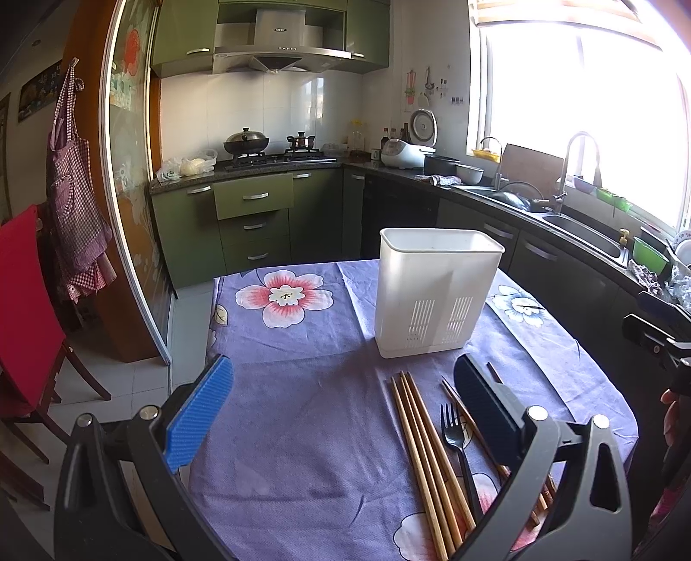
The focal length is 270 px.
Point to the purple flowered tablecloth. Write "null" for anything that's not in the picture.
Answer: (x=302, y=389)
Who's closer to the camera, the black plastic fork or the spot at (x=461, y=244)? Reply in plain English. Write "null" for anything that's not in the picture.
Answer: The black plastic fork is the nearer one.
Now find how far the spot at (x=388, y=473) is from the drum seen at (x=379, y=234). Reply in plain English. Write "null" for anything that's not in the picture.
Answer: null
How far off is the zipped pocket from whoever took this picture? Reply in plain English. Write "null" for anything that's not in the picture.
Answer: null
